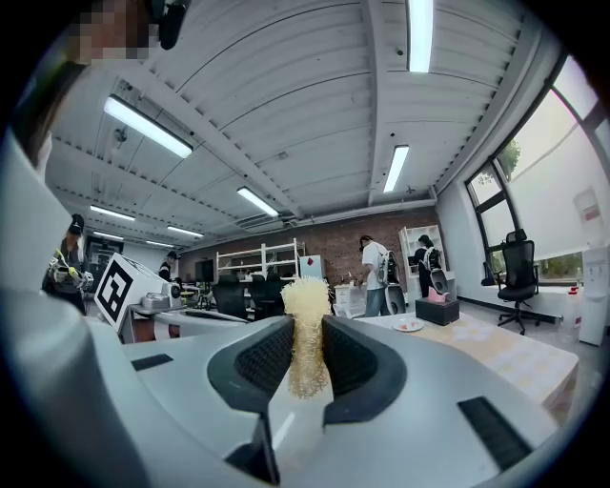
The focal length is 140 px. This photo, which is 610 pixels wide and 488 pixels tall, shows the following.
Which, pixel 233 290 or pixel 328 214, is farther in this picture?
pixel 328 214

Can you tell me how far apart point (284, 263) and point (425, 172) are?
13.531 ft

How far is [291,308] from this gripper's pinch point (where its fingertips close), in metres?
0.008

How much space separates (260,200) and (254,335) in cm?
293.8

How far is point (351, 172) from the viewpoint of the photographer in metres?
2.651

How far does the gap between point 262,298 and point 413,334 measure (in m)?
2.332

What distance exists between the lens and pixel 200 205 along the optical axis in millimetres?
3127

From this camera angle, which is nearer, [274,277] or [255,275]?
[255,275]

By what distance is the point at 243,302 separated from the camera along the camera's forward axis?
6.758ft

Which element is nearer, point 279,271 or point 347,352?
point 347,352

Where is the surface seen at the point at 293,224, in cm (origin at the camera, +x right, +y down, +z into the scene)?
(-43.6, -65.8, 427.7)

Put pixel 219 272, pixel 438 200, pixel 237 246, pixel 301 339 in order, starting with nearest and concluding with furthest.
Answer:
pixel 301 339 → pixel 438 200 → pixel 219 272 → pixel 237 246

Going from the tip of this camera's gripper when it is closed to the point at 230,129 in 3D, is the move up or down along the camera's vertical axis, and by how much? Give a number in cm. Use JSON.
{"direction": "up", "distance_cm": 162.8}

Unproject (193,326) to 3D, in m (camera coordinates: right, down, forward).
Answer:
(-0.107, 0.076, 0.105)

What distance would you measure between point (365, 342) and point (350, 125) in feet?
7.747

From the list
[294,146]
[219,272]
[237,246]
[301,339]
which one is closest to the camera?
[301,339]

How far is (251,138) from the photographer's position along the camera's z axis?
1708 millimetres

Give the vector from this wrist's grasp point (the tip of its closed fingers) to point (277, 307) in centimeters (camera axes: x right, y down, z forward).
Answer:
(-52.0, 102.9, 230.5)

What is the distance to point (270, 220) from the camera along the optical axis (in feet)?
13.553

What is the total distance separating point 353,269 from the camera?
3.767 meters

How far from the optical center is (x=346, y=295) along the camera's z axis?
10.682 feet

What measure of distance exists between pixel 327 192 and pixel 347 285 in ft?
7.543

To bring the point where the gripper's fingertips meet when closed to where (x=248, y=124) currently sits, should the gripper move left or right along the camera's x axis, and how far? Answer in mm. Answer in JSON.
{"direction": "left", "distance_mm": 769}

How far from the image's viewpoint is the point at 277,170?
2448 millimetres

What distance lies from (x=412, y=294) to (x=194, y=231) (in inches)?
261.20

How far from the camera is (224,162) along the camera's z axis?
80.06 inches

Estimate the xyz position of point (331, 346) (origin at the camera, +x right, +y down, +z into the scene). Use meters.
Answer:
(0.017, 0.071, 0.089)
